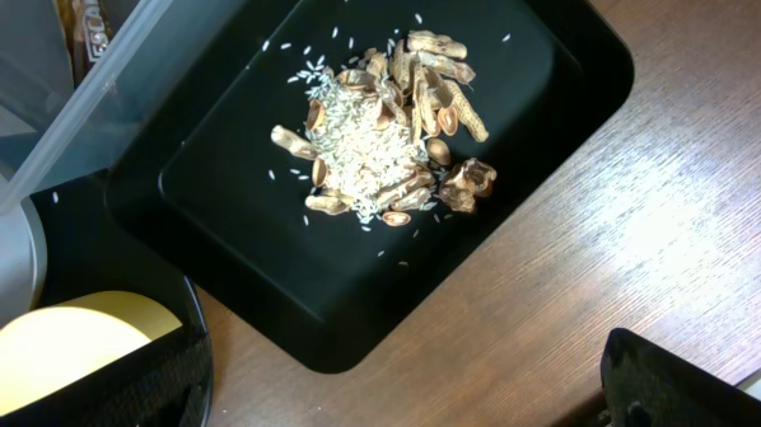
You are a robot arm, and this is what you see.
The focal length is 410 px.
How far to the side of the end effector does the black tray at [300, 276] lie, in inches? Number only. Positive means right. -2.9
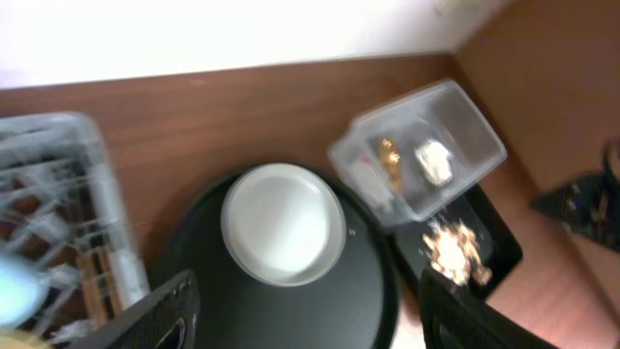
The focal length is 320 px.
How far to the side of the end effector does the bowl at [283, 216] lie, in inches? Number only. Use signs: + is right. -1.7
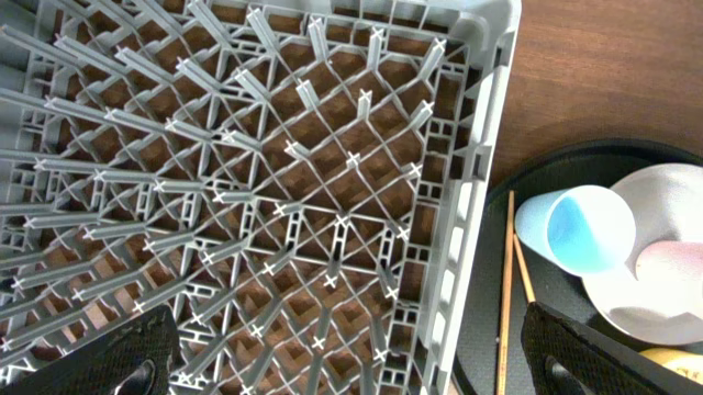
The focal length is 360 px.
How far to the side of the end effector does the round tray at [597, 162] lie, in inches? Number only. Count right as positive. 10.4
